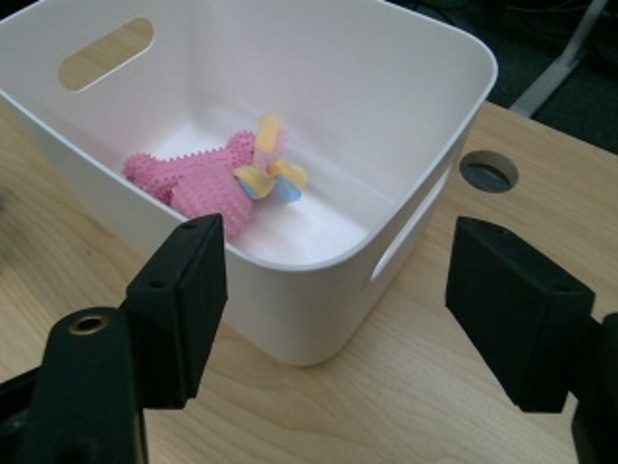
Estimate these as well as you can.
Work out how far the pink knobbly toy at column 203, row 178 is from point column 383, row 105. [meters]
Answer:
0.136
In this picture, how far from the camera is the pink knobbly toy at column 203, row 178 in meters?
Answer:
0.295
Tell me if point column 549, row 116 is nearer to the camera than 2 m.
Answer:
yes
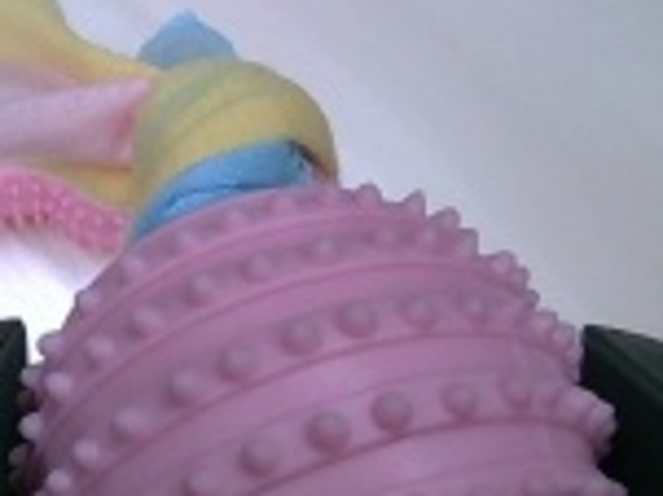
Work out how far the pink studded ball toy at column 313, row 480 is from point column 291, row 362. [meters]
Answer:
0.010
In this picture, how far from the camera is the pink studded ball toy at column 313, row 480 in meters?
Answer:
0.071
Tell me if point column 454, row 28 is nearer to the camera than 0.2 m.
Answer:
no
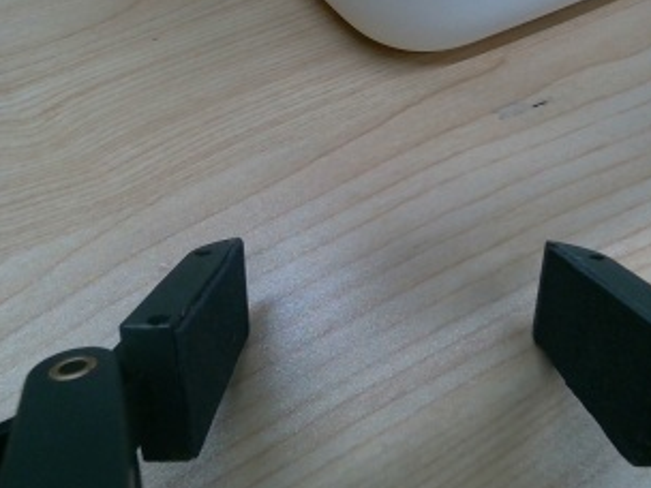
Work out how far point column 602, row 223 is from the tub at column 450, row 16. [meters]
Answer:
0.074
In this picture, how far from the camera is the tub at column 450, row 16 in meters?
Answer:
0.136
Tell me if point column 384, row 328 is nearer to the camera than 0.06 m.
Answer:
no
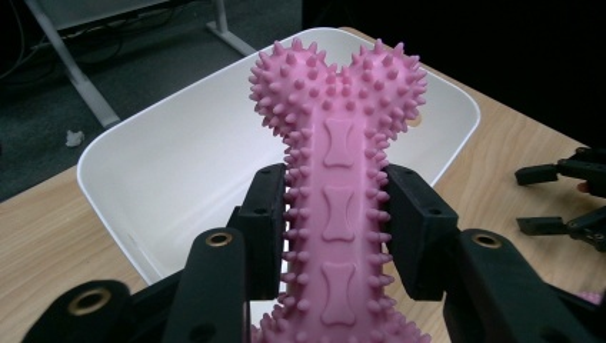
Work out how far point column 99, row 199 is from the pink spiky bone toy at column 342, row 177. [meters]
Answer:
0.185
In this picture, how far from the camera is the pink spiky bone toy at column 342, row 177 in meters?
Answer:
0.078
Tell me if point column 55, row 146 is nearer to the camera than 0.5 m.
Answer:
no
